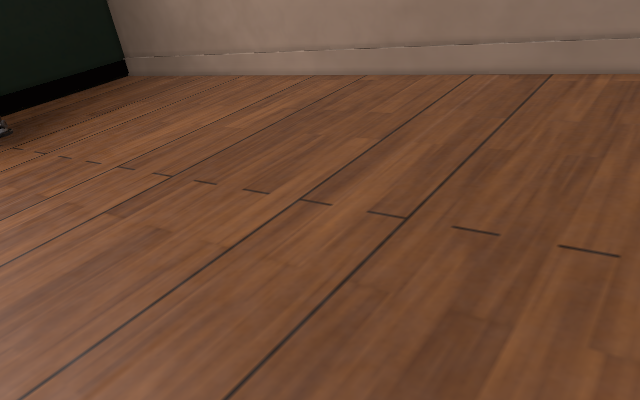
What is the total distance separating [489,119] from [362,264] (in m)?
0.909

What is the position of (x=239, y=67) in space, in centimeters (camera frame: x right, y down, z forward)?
(-48.5, -79.9, 310.0)

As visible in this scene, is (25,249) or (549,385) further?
(25,249)

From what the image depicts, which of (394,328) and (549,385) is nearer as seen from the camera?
(549,385)

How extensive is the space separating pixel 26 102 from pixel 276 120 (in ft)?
6.705

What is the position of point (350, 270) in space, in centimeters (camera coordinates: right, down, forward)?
(6.3, 14.5, 105.8)

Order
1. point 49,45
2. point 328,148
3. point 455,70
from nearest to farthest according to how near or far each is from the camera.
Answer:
point 328,148, point 455,70, point 49,45

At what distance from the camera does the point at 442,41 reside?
2.307m

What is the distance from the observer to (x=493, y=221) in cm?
113.9

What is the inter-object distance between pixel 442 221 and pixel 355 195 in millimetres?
276

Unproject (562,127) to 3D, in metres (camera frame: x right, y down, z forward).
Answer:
(0.736, -0.220, 1.560)

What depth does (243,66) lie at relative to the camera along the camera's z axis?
121.12 inches

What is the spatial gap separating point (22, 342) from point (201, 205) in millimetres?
585

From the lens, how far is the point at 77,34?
11.395 feet

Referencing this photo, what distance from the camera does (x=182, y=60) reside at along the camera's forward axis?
3379mm

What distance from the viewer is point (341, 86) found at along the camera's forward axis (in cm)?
246.9

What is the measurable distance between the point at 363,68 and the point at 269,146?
3.171ft

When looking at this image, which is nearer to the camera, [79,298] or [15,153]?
[79,298]

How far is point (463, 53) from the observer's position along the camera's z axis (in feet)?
7.397

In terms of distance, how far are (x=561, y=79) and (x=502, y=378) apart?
5.236 feet

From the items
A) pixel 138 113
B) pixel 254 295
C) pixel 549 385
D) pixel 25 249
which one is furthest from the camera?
pixel 138 113

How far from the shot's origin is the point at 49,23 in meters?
3.320

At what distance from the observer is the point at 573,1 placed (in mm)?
1939
